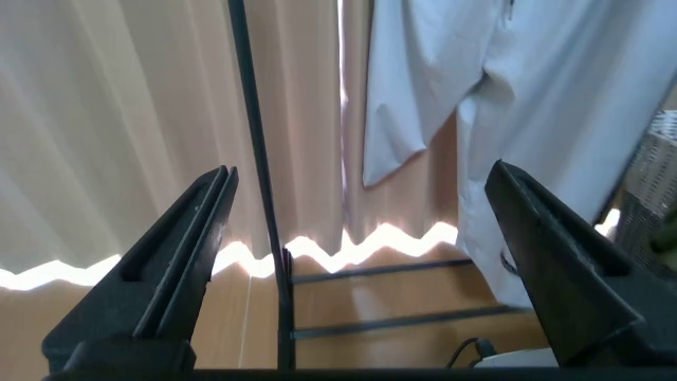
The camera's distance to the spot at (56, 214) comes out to 0.873m.
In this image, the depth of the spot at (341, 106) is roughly 0.747m.
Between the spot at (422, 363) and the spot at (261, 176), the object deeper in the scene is the spot at (422, 363).
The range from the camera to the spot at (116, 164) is 0.811m.
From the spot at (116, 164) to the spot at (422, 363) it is 0.834m.
